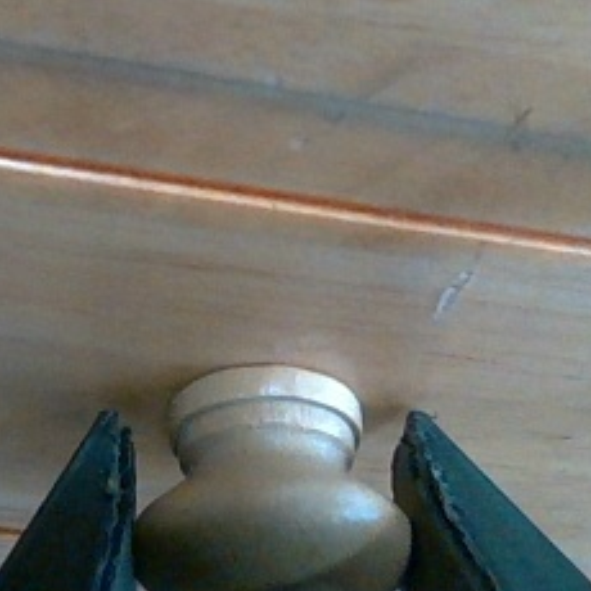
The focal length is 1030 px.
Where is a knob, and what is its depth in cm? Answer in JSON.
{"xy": [273, 546], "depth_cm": 8.3}
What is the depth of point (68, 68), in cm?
6.4
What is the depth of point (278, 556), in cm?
8.3
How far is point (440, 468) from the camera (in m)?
0.088
